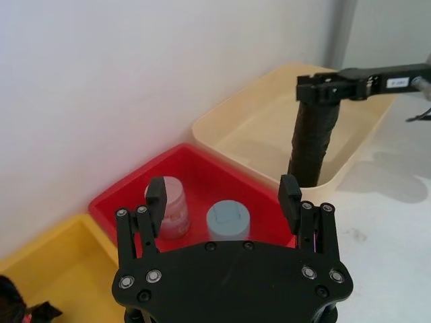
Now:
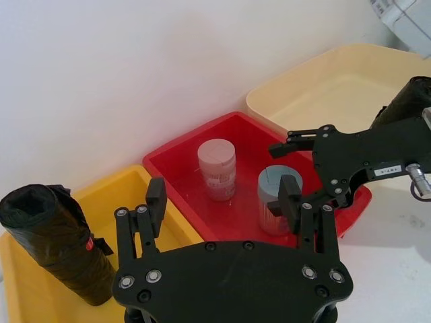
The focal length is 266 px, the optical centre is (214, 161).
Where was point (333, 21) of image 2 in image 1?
[270, 46]
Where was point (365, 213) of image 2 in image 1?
hidden
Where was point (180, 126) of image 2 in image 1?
[127, 164]
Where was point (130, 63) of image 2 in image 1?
[62, 111]
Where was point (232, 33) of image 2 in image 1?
[171, 68]
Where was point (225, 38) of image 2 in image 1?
[164, 73]
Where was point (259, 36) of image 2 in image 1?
[199, 68]
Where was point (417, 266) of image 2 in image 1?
[362, 280]
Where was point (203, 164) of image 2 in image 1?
hidden
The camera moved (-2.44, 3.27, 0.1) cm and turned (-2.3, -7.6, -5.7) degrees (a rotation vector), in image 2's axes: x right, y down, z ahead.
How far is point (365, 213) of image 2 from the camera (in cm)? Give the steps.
In image 1: hidden, so can't triangulate
Estimated depth ≈ 35.4 cm
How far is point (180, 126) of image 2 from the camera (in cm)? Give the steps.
In image 1: (127, 164)
Lens distortion: small
With the camera's turn undone = (127, 164) rotated by (2.3, 7.6, 5.7) degrees = (165, 147)
Parallax in y = 147 - 126 = 21 px
Pixels from centre = 147 - 161 = -14 px
Depth = (focal length * move down - pixels from centre * move ahead) / parallax = (266 * 3.27 - (-14) * 0.1) / 21 = (869.82 - (-1.4)) / 21 = 871.22 / 21 = 41.5 cm
